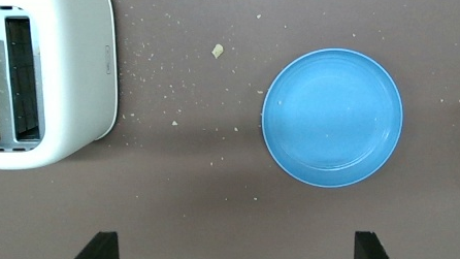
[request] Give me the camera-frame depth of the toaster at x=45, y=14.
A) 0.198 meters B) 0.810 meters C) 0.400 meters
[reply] C
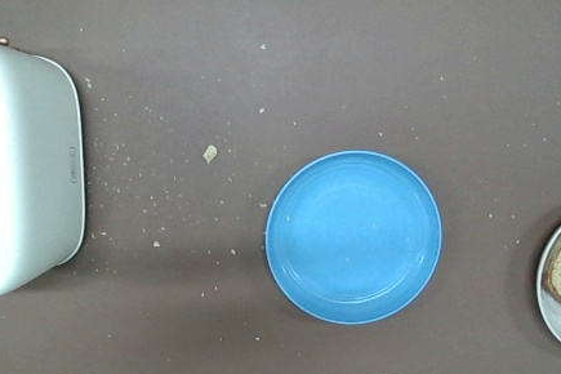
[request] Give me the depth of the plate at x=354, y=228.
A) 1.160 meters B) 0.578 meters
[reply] B
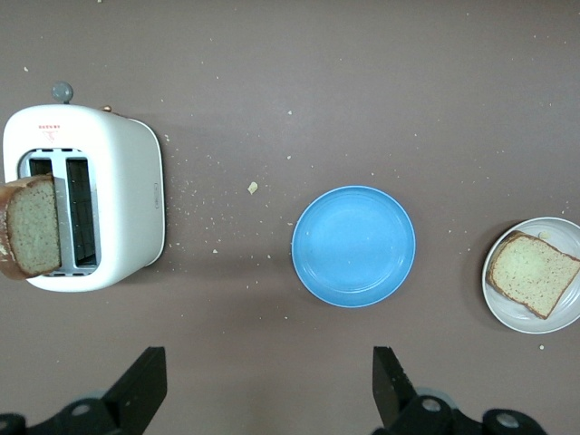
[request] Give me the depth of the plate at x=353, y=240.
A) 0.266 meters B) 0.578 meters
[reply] B
